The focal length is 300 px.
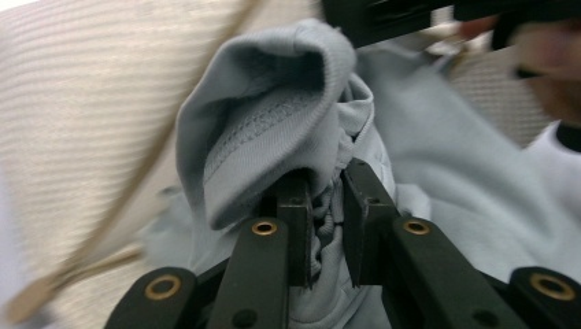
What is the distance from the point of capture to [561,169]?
0.206 meters

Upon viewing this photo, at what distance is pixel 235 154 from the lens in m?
0.097

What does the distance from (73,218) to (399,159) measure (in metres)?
0.175

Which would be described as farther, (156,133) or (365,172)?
(156,133)

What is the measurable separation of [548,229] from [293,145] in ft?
0.570

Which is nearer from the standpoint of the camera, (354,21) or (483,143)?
(354,21)

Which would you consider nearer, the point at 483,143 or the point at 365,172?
the point at 365,172

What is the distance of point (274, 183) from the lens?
9.4cm

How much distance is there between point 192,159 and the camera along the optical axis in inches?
4.57

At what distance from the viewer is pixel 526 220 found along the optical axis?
0.171 meters

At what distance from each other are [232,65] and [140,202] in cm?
9.7

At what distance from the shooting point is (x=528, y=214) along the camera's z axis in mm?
172

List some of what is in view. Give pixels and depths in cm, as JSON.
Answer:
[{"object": "grey garment", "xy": [274, 129], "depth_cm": 9.1}]

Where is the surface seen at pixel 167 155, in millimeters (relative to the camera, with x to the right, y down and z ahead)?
(-70, -5, 170)

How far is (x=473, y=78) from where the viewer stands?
18.3cm

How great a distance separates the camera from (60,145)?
161mm

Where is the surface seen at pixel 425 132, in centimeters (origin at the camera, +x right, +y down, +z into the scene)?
(8.2, -2.0, 18.1)

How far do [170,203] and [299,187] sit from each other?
0.085m
